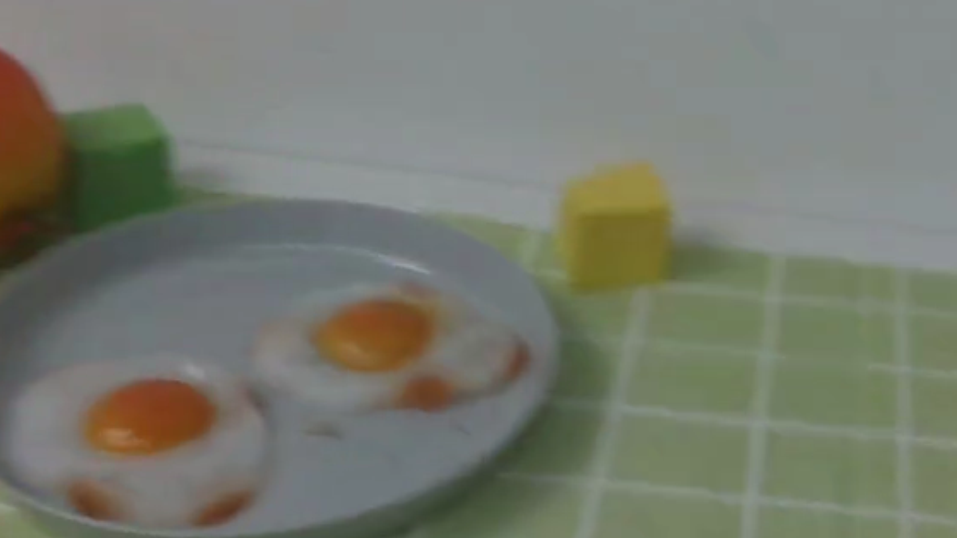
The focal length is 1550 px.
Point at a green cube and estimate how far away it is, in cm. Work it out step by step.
Position in the image: (122, 151)
Edges: (72, 172), (170, 159)
Span in the image = sqrt((170 - 72)^2 + (172 - 159)^2) = 99 px
Actual span ≈ 3.4 cm
Depth = focal length * actual span / span in the image = 1550 * 3.4 / 99 = 53.2 cm
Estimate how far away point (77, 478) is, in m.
0.45
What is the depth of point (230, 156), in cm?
63.3
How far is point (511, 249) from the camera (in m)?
0.59
